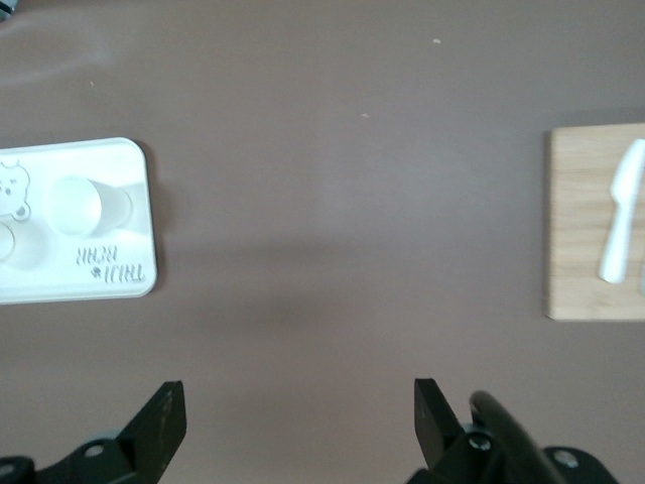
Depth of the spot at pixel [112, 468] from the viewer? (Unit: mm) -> 95
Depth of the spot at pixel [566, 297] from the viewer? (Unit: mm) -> 486
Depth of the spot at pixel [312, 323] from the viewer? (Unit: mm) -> 535
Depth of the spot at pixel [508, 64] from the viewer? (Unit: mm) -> 482
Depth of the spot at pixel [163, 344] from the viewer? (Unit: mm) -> 561
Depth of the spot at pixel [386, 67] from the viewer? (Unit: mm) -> 498
